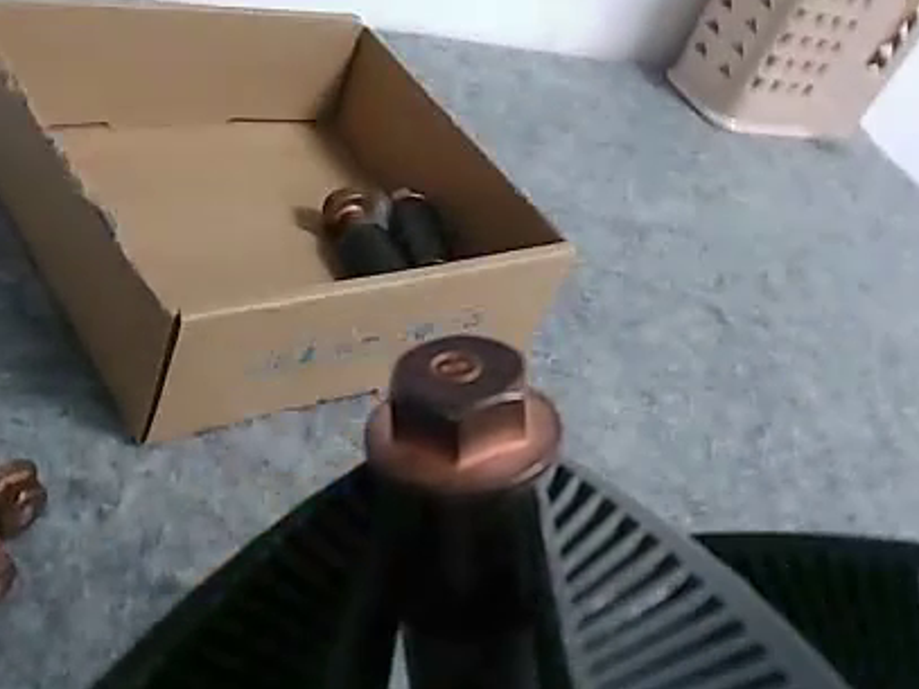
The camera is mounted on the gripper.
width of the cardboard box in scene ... 16.8 cm
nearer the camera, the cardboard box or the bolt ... the bolt
